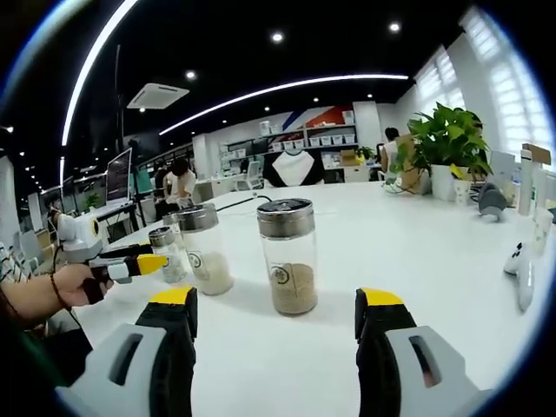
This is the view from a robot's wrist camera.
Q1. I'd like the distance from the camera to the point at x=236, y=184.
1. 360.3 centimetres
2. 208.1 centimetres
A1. 1. 360.3 centimetres

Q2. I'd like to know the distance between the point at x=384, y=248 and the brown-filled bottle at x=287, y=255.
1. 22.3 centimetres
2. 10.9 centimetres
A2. 1. 22.3 centimetres

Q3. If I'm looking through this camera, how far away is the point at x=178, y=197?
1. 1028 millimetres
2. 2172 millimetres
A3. 2. 2172 millimetres

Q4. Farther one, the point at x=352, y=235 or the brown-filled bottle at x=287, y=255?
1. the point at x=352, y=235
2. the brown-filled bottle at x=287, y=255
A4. 1. the point at x=352, y=235

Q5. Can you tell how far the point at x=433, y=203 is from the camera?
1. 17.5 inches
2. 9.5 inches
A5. 1. 17.5 inches

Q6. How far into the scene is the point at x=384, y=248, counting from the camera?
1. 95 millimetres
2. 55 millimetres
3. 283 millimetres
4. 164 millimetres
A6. 3. 283 millimetres

